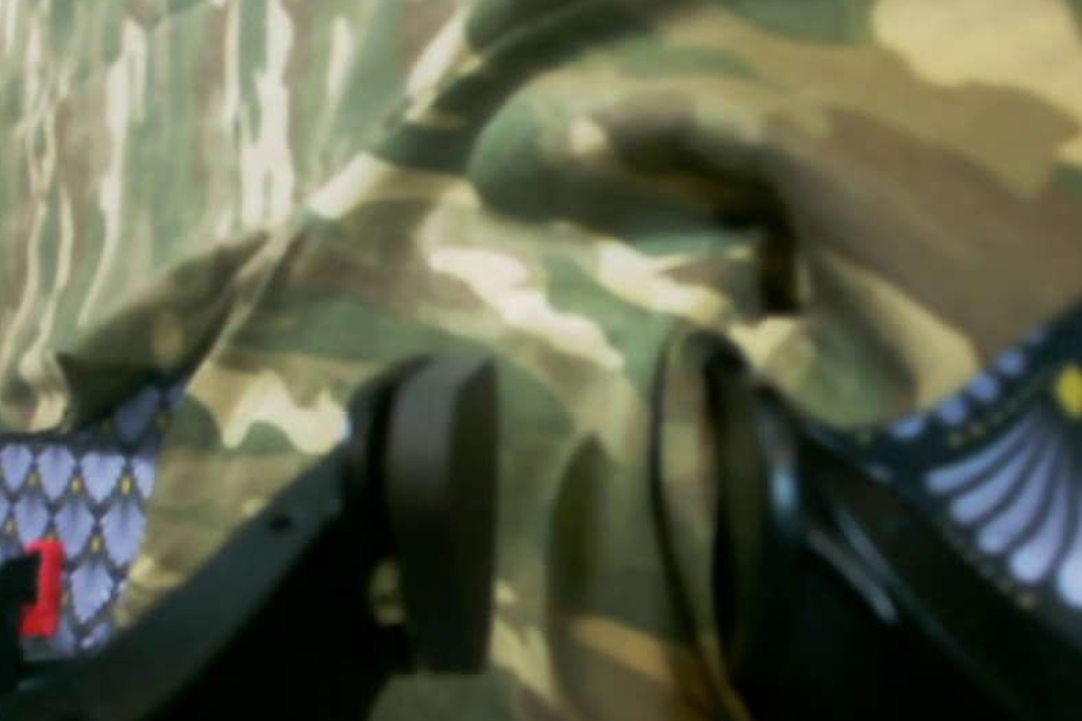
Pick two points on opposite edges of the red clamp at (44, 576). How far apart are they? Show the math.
True span ≈ 3.5 cm
Edge pixels: (38, 637), (48, 539)
Apparent span = √((48 − 38)² + (637 − 539)²) = 99 px
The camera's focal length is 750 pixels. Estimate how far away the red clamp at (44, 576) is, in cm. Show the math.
Depth = focal length × true span ÷ apparent span = 750 × 3.5 ÷ 99 = 26.5 cm
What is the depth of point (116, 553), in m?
0.248
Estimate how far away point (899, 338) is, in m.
0.093
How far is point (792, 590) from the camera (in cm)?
8.5
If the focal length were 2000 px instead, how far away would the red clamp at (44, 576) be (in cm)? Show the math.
Depth = focal length × true span ÷ apparent span = 2000 × 3.5 ÷ 99 = 70.7 cm
